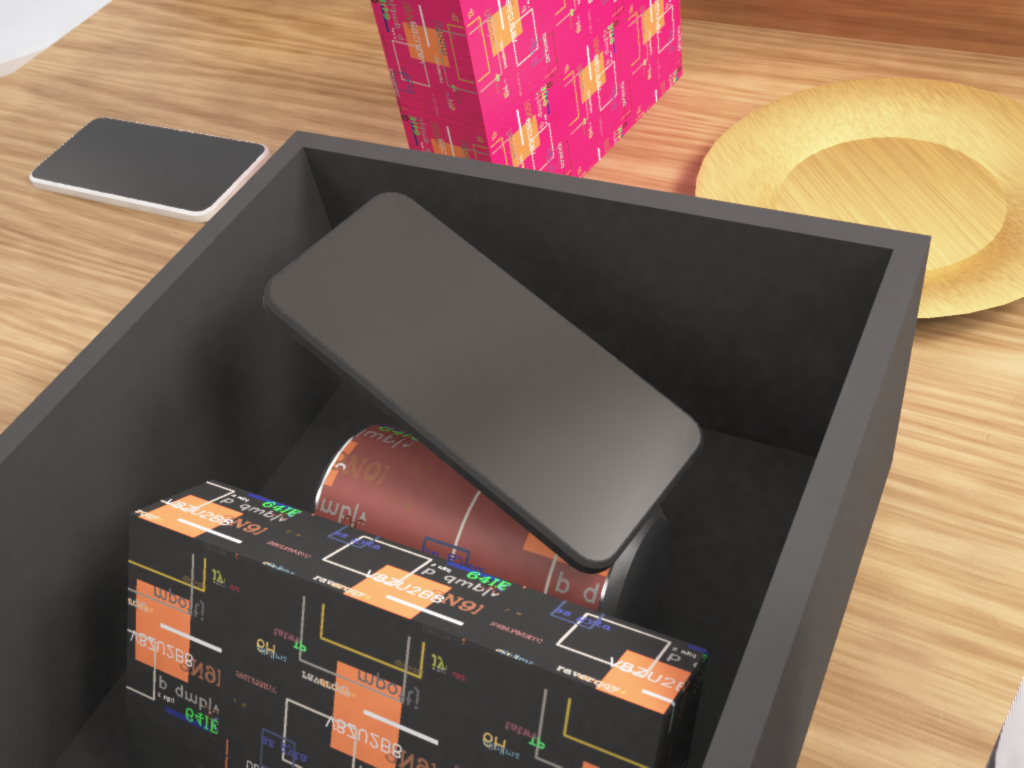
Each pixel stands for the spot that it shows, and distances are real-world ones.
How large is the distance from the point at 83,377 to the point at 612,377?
18.3cm

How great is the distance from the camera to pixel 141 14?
0.831m

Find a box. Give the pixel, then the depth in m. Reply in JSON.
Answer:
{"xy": [375, 654], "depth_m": 0.307}

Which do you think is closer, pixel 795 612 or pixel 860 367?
pixel 795 612

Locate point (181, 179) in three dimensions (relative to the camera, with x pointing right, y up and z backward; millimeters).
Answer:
(-202, 125, -646)

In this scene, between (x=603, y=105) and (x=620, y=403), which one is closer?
(x=620, y=403)

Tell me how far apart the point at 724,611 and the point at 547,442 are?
0.107m

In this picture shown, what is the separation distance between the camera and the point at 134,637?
0.352 metres

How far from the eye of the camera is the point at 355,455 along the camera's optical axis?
390mm

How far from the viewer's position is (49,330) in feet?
1.899

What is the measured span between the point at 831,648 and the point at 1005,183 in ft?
0.939

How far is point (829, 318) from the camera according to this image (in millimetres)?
382

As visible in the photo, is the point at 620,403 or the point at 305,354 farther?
the point at 305,354

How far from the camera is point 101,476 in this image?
1.260 feet

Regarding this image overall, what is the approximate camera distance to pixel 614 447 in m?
0.354

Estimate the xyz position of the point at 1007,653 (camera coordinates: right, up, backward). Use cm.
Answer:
(17.5, -9.5, -37.3)

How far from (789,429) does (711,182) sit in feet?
0.574

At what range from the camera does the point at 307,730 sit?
1.067 feet
